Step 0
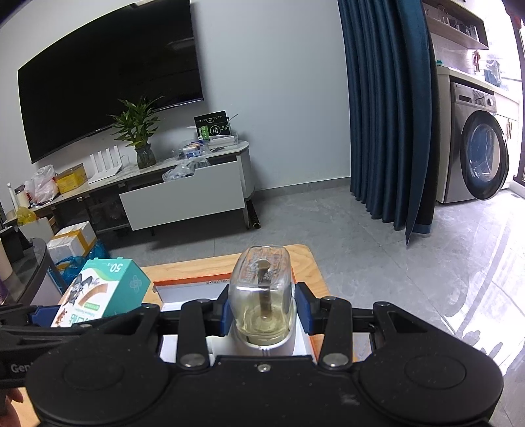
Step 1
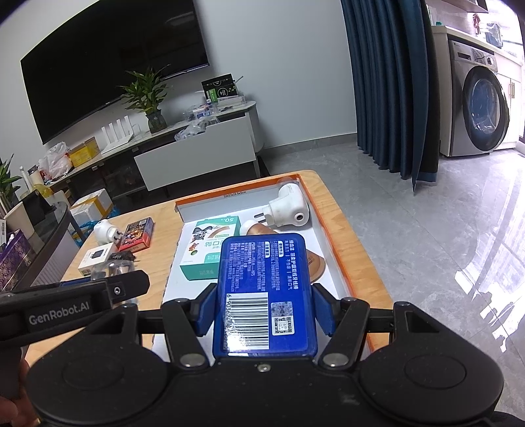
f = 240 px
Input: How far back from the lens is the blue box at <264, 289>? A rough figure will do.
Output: 5 inches.
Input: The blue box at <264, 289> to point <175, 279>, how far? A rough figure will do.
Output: My estimate is 10 inches.
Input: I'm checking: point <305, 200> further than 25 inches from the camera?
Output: no
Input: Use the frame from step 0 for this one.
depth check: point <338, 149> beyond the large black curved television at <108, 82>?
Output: yes
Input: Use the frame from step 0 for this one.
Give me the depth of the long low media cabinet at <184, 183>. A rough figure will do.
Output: I'd say 43 inches.
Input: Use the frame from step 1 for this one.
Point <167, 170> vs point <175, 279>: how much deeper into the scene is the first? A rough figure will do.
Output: Roughly 33 inches farther from the camera.
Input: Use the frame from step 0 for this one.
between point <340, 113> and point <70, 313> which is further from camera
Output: Point <340, 113> is further away.
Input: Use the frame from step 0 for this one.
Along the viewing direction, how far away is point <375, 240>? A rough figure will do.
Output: Roughly 45 inches.
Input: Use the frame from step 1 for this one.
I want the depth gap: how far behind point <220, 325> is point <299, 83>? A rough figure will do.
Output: That's about 51 inches.
